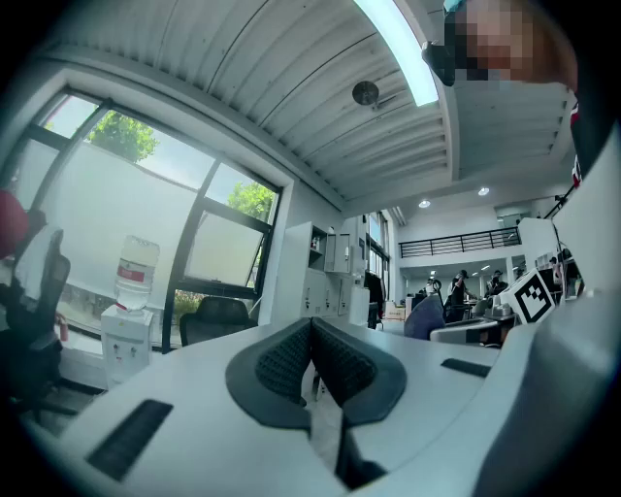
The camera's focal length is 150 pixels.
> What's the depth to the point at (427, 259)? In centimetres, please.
601.4 centimetres
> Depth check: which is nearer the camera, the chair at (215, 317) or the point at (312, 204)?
the chair at (215, 317)
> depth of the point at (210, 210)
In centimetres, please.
144.1 centimetres
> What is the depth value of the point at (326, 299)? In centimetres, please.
155.8 centimetres
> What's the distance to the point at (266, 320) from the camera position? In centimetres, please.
156.0 centimetres
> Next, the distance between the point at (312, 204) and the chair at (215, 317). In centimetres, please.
200.7 centimetres
